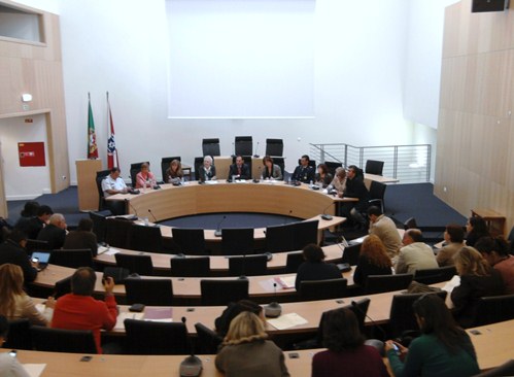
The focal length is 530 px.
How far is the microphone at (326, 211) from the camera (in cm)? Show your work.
Opposite edges: (328, 205), (328, 220)
Physical size parallel to the image plane ≈ 25.6 cm
Size in the image = 220 − 205 = 15 px
Distance = focal length × physical size / size in the image = 530 × 25.6 / 15 = 904.5 cm
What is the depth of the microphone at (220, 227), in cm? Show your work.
Opposite edges: (223, 215), (217, 236)
Physical size parallel to the image plane ≈ 33.8 cm
Size in the image = √((223 − 217)² + (236 − 215)²) = 22 px
Distance = focal length × physical size / size in the image = 530 × 33.8 / 22 = 814.3 cm
